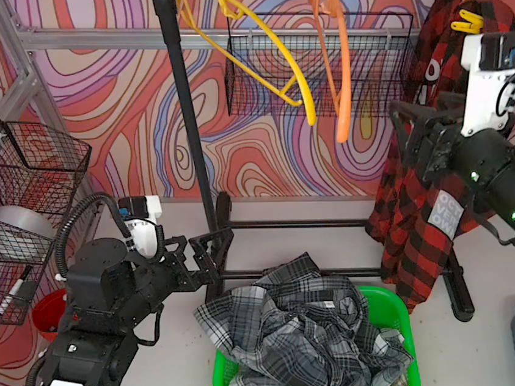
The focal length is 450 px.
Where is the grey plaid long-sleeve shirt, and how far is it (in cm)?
(300, 340), 76.9 cm
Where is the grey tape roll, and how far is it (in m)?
(14, 229), 0.701 m
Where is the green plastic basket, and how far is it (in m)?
(388, 309), 0.922 m
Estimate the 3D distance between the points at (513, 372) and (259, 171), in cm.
76.3
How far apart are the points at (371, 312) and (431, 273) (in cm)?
17.5
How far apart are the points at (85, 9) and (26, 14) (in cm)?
11.7
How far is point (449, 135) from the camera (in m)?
0.436
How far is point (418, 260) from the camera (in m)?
0.802
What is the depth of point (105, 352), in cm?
48.8
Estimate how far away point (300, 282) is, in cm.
89.2
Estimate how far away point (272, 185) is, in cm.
124.4
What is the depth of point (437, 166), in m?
0.463
